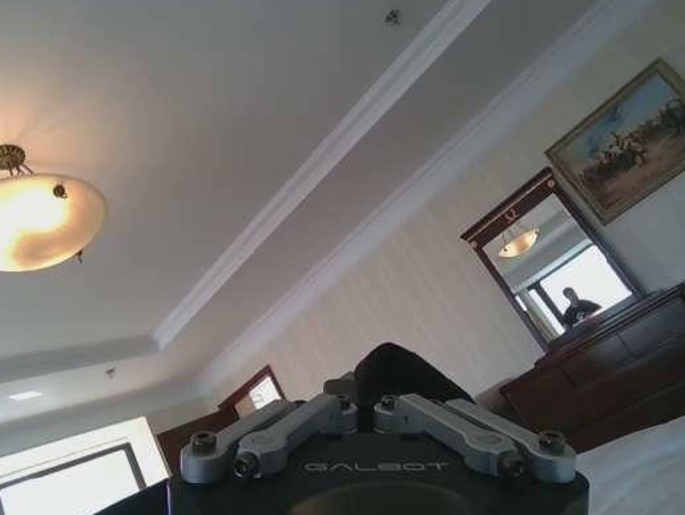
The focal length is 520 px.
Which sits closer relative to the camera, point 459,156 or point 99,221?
point 99,221

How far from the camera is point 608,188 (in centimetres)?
320.8

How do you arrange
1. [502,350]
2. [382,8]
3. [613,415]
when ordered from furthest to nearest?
[502,350] → [613,415] → [382,8]

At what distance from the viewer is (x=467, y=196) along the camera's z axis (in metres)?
3.765

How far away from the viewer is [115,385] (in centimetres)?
446.4

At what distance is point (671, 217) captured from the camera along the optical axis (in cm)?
302.5

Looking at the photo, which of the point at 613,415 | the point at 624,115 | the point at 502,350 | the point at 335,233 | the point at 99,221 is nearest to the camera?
the point at 99,221

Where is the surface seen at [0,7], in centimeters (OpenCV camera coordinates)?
(-108.5, -79.5, 163.6)

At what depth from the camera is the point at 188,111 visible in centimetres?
243.0

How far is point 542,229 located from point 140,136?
249.3 centimetres

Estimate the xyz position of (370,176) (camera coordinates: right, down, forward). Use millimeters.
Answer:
(190, -557, 3606)

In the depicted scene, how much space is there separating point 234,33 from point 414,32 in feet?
3.458

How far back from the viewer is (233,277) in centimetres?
386.2

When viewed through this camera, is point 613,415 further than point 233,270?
No

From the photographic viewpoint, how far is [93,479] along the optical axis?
16.150 ft

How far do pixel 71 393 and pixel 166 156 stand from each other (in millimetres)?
2606

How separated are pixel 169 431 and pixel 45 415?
112.9 cm

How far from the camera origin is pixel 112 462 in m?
5.136

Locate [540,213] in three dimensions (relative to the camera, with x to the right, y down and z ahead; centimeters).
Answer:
(129.3, -28.6, 342.8)

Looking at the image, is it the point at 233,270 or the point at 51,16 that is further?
the point at 233,270

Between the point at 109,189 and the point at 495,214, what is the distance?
2406mm

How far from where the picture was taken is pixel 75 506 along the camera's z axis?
4.664 metres

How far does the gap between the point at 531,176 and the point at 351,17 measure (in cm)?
168.9
